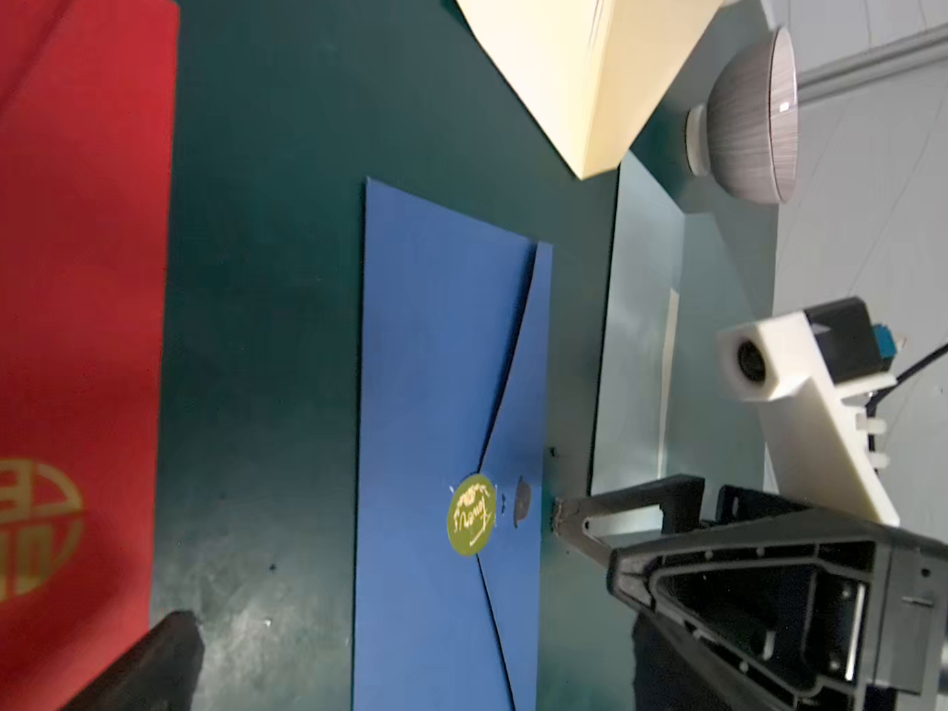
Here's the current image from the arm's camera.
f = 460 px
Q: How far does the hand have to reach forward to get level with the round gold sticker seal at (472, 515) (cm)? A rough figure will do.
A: 8 cm.
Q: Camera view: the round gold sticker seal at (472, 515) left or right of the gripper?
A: Confirmed: right.
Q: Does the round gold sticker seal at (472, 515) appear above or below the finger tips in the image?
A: In the image, the round gold sticker seal at (472, 515) is above the finger tips.
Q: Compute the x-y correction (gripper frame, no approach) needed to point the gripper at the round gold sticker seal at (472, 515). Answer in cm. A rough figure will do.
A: The gripper should go 2 cm to the right and 4 cm down.
